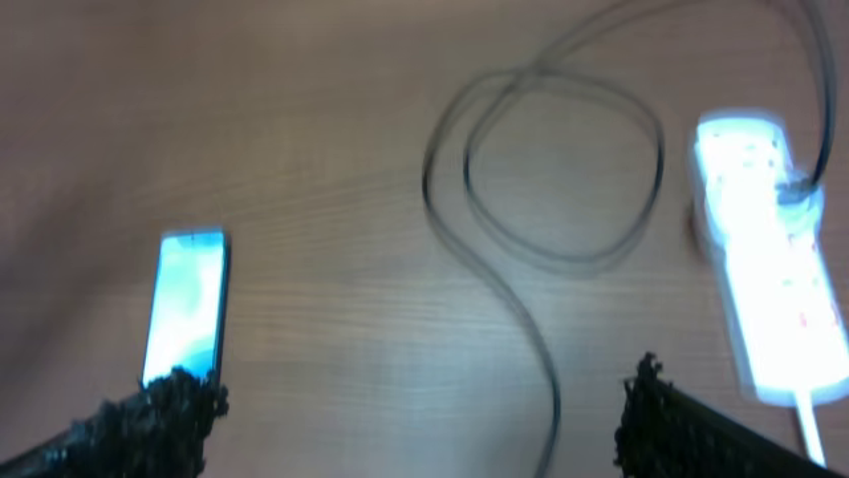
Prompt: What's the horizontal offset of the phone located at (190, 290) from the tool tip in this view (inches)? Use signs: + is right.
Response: -8.8

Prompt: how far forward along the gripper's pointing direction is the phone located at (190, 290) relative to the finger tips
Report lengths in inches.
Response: 11.0

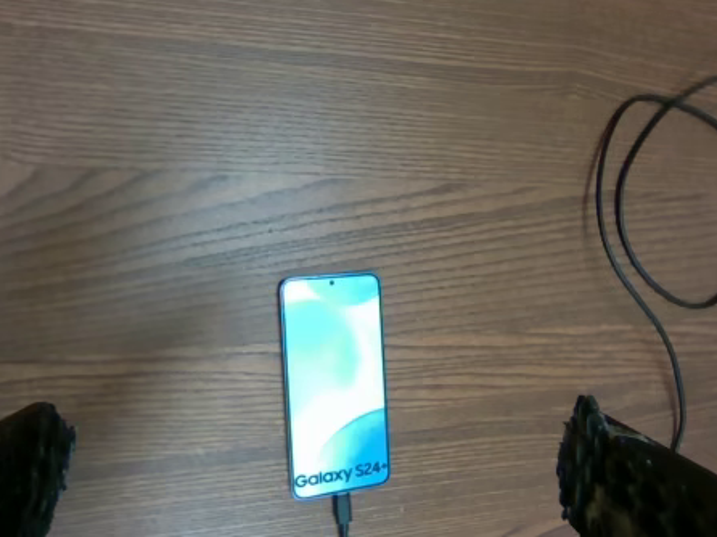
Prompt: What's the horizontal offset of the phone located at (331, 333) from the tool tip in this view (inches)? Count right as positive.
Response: +0.3

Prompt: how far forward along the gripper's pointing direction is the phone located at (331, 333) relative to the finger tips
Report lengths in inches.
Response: 9.4

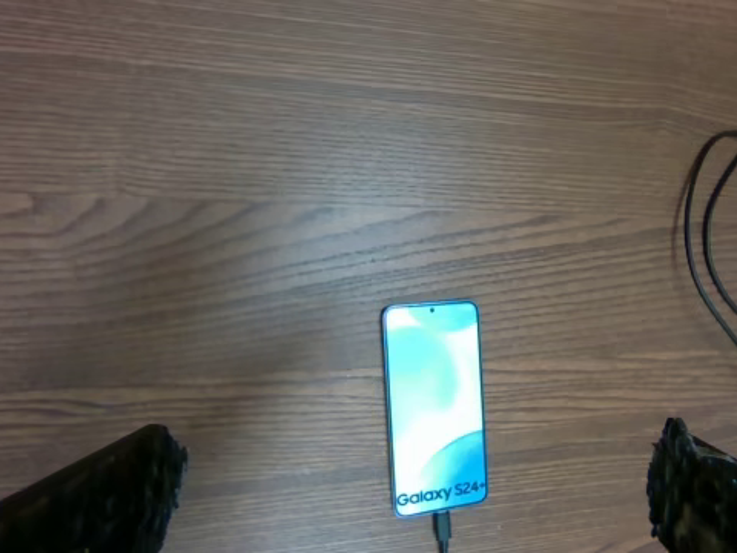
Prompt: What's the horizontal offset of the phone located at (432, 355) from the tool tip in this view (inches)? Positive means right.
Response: +0.3

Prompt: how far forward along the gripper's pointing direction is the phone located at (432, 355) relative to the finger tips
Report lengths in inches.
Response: 9.5

